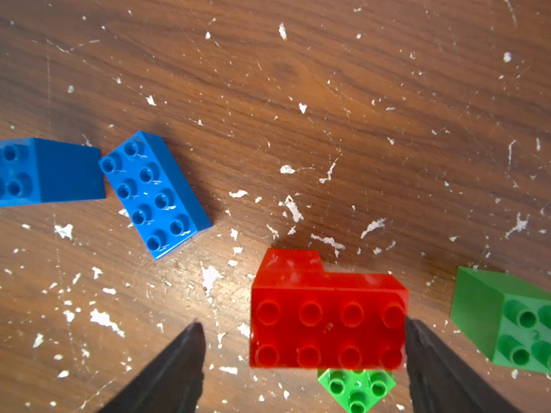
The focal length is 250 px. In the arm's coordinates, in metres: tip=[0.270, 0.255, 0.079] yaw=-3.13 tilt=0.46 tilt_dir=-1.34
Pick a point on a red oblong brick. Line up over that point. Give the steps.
Red oblong brick: at (328, 330)
Spot straight below the gripper: (297, 338)
Offset right in the image ~ 0.012 m
Offset up in the image ~ 0.004 m
Image right, in the arm's axes = (cos(yaw), sin(yaw)) = (cos(-3.13), sin(-3.13)) = (-1.000, -0.012)
Image up, in the arm's axes = (-sin(yaw), cos(yaw)) = (0.012, -1.000)
Move = offset right * image right + offset up * image up = 0.012 * (-1.000, -0.012) + 0.004 * (0.012, -1.000) = (-0.012, -0.004) m
New position = tip + move = (0.270, 0.255) + (-0.012, -0.004) = (0.258, 0.251) m
Distance to move = sqrt((-0.012)**2 + (-0.004)**2) = 0.013 m
Lined up already (within 0.02 m)? 0.013 < 0.02, so yes
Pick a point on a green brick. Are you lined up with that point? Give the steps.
Green brick: at (356, 389)
Spot straight below the gripper: (297, 338)
Offset right in the image ~ 0.028 m
Offset up in the image ~ -0.048 m
Image right, in the arm's axes = (cos(yaw), sin(yaw)) = (cos(-3.13), sin(-3.13)) = (-1.000, -0.012)
Image up, in the arm's axes = (-sin(yaw), cos(yaw)) = (0.012, -1.000)
Move = offset right * image right + offset up * image up = 0.028 * (-1.000, -0.012) + (-0.048) * (0.012, -1.000) = (-0.029, 0.048) m
New position = tip + move = (0.270, 0.255) + (-0.029, 0.048) = (0.241, 0.303) m
Distance to move = sqrt((-0.029)**2 + 0.048**2) = 0.056 m
Lined up (within 0.02 m)? 0.056 >= 0.02, so no
